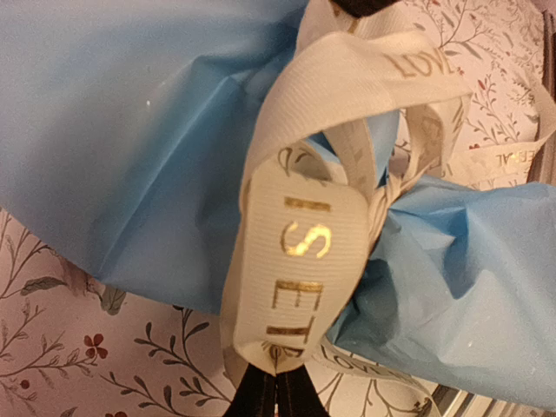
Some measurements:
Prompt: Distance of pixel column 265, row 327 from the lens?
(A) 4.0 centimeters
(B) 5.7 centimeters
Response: B

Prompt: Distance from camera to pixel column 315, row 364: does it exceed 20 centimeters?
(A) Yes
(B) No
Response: B

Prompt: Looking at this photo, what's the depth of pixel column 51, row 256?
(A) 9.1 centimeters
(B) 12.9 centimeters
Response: B

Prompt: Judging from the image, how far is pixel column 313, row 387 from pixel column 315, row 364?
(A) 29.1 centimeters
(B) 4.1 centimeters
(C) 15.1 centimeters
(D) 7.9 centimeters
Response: D

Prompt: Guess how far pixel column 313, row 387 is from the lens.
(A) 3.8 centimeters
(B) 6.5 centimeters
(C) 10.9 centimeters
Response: B

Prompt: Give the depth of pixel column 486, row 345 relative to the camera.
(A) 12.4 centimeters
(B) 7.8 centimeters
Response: B

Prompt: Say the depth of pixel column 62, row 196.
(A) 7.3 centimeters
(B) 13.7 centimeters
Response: A

